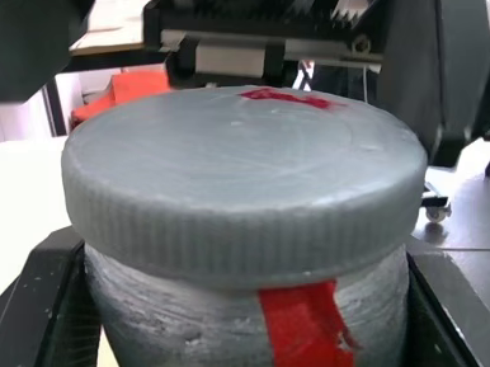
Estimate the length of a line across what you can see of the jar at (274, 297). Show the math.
Actual span ~ 4.4 cm
Endpoints: (93, 297), (405, 297)
Apparent span = 405 - 93 = 312 px
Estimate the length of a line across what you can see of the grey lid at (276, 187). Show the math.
Actual span ~ 4.5 cm
Endpoints: (65, 187), (422, 187)
Apparent span = 422 - 65 = 357 px
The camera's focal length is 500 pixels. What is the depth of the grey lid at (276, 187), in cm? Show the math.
Distance = focal length * actual span / apparent span = 500 * 4.5 / 357 = 6.3 cm
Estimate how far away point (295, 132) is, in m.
0.071
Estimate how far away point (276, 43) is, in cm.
13.5
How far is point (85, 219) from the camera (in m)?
0.063
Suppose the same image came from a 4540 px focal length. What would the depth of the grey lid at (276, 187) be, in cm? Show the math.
Distance = focal length * actual span / apparent span = 4540 * 4.5 / 357 = 57.2 cm
